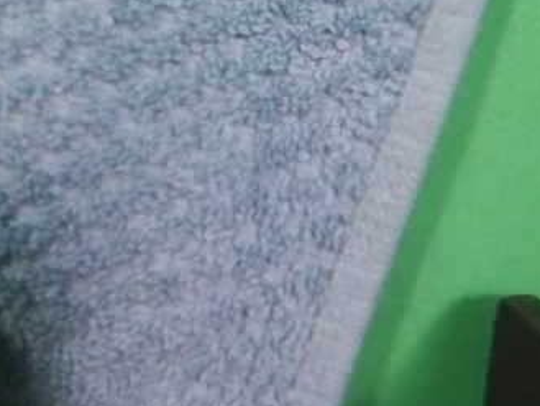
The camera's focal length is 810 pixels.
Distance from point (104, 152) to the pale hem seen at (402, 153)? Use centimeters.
My estimate is 4.7 centimetres.
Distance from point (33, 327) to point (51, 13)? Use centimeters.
My estimate is 5.1 centimetres.
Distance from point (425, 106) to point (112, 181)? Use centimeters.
My estimate is 5.1 centimetres.
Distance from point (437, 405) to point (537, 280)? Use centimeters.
My estimate is 2.6 centimetres.
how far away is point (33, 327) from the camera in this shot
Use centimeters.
The camera is 13.4 centimetres from point (33, 327).
